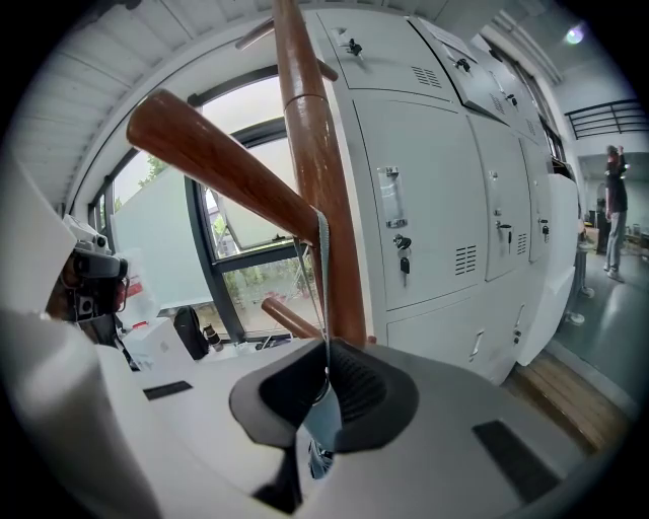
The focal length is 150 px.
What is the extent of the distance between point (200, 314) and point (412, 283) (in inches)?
63.57

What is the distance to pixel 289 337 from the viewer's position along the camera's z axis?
1.167 meters

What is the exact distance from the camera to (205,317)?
3.662 feet

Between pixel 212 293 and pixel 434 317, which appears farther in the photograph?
pixel 212 293

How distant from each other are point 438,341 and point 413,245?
283 millimetres

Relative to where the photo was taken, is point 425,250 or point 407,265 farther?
point 425,250

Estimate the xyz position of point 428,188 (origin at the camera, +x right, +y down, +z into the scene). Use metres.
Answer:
(0.196, -0.141, 0.247)

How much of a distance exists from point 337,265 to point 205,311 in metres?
1.524

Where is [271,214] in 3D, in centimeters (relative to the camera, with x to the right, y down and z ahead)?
(-2.9, -2.4, 7.5)

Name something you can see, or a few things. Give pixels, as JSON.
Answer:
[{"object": "umbrella", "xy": [320, 420]}]

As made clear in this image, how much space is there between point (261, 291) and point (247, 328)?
39.2cm

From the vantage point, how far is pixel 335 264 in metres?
0.109

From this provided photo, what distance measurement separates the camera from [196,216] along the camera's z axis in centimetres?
86.6

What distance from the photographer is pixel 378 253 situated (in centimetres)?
27.2

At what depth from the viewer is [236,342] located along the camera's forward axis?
3.550ft

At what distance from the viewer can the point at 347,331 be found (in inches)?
4.59

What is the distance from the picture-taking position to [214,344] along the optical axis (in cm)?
103.5

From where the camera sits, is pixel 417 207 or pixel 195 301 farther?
pixel 195 301
